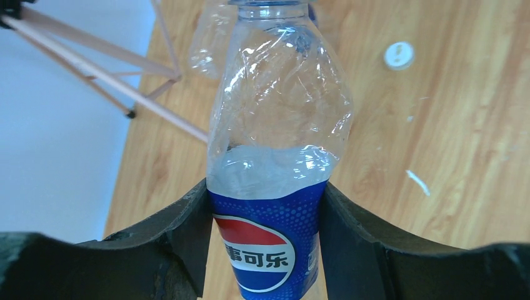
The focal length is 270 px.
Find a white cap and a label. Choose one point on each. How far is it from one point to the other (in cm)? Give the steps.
White cap: pixel (400, 51), depth ≈ 30.7 cm
Label: pixel (267, 227), depth ≈ 11.9 cm
Difference across the image ≈ 21.2 cm
Depth difference = 30.7 − 11.9 = 18.8 cm
Total distance = √(difference across the image² + depth difference²) = √(21.2² + 18.8²) = 28.3 cm
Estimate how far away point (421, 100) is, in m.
0.300
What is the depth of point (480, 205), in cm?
26.2
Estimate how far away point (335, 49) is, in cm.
36.1
